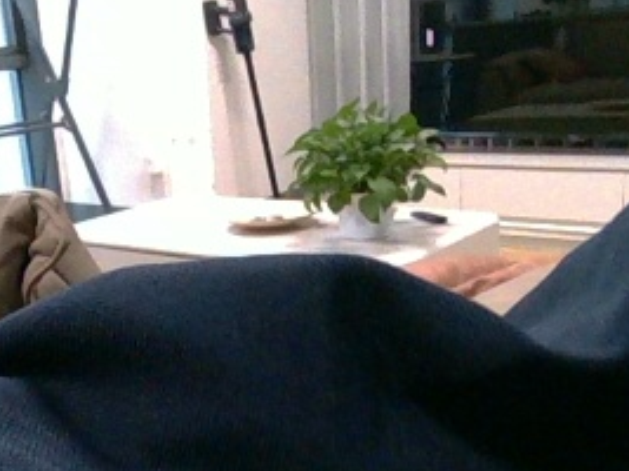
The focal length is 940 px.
[request] Length of the straight line joining the spot at pixel x=144, y=319 and the spot at pixel x=201, y=425 (centimeters)?
[reply] That's roughly 1.5cm.
[request] How far is the spot at pixel x=140, y=354 from where the picture was taken (centimeters)?
[reply] That's 11.7cm.
[request] Say how far the spot at pixel x=147, y=392 is from the spot at pixel x=429, y=458. [centimeters]
[reply] The distance is about 4.3cm.
[request] Estimate the camera's range to the spot at pixel x=201, y=425. [centimeters]
[reply] 11.7cm.
[request] closer to camera: the spot at pixel x=429, y=458 or the spot at pixel x=100, y=413?
[reply] I'd say the spot at pixel x=100, y=413.
